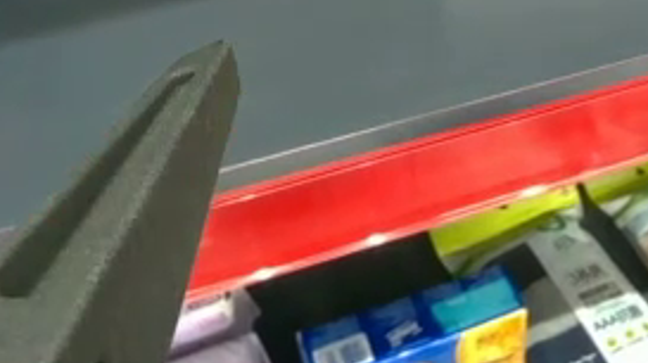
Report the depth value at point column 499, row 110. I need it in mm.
Its depth is about 328 millimeters.
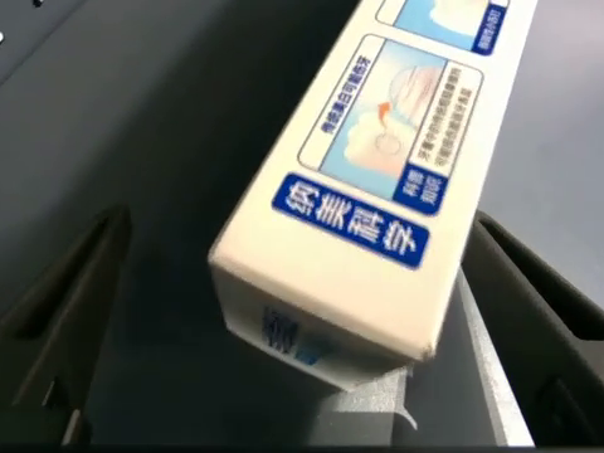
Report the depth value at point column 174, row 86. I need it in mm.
Its depth is about 177 millimeters.
